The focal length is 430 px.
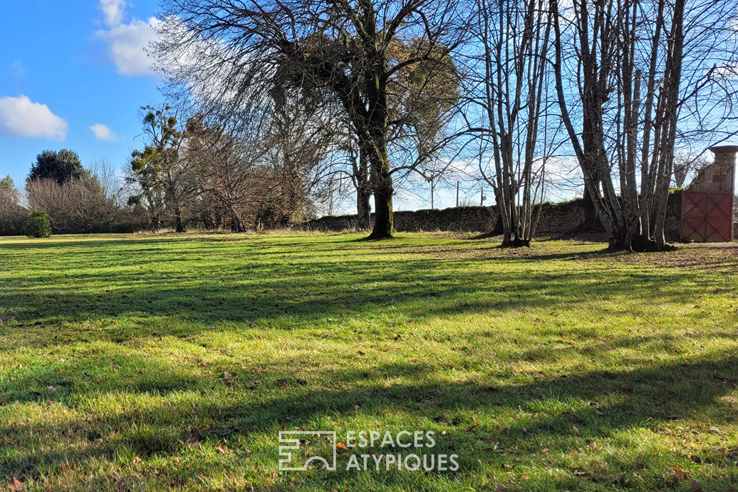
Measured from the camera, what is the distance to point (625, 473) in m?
2.13

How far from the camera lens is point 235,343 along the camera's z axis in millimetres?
4414

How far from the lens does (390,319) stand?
541 cm

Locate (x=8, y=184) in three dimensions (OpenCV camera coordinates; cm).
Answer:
(-3992, -677, 4809)

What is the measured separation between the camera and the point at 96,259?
42.4ft

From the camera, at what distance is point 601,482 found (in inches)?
80.8

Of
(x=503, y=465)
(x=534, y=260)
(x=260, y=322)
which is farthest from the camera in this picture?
(x=534, y=260)

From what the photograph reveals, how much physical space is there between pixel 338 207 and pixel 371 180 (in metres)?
2.17

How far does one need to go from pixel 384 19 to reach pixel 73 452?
576 inches

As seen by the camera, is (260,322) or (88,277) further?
(88,277)

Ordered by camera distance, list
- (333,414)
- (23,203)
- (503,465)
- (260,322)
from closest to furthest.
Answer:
1. (503,465)
2. (333,414)
3. (260,322)
4. (23,203)

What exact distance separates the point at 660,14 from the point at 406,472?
11.8 metres

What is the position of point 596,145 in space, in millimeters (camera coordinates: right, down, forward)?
(6139, -2717, 11711)

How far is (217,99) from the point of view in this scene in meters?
14.6

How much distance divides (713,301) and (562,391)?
166 inches

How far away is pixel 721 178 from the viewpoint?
60.7 feet

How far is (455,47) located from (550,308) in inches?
429

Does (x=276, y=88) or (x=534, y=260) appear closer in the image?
(x=534, y=260)

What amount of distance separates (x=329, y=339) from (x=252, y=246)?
13506 millimetres

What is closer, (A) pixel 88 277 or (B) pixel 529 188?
(A) pixel 88 277

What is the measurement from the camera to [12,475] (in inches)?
84.0

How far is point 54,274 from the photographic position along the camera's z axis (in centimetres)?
943

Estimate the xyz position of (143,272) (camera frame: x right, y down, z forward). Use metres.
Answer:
(-5.09, 0.59, 9.80)
